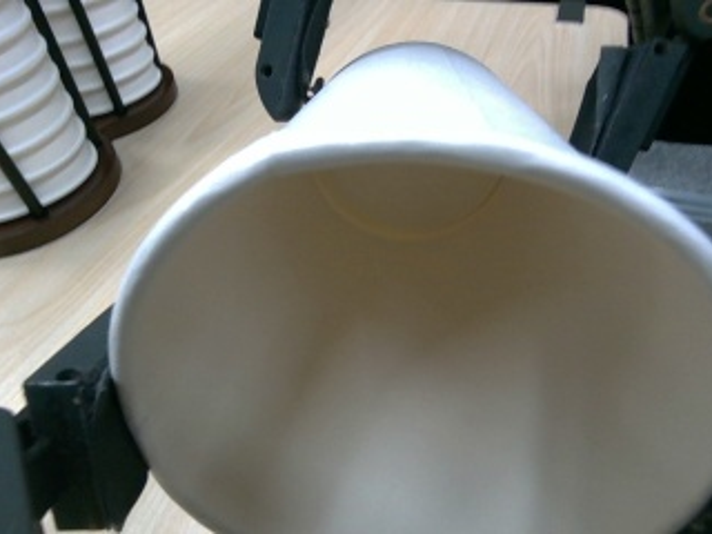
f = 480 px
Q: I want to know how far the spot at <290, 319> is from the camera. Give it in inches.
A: 3.8in
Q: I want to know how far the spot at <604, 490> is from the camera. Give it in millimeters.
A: 73mm
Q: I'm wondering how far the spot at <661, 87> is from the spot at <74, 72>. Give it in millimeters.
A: 302mm
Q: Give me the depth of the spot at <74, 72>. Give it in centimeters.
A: 28.1cm
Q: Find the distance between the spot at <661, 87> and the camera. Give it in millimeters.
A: 107mm
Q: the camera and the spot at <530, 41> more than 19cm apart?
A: yep
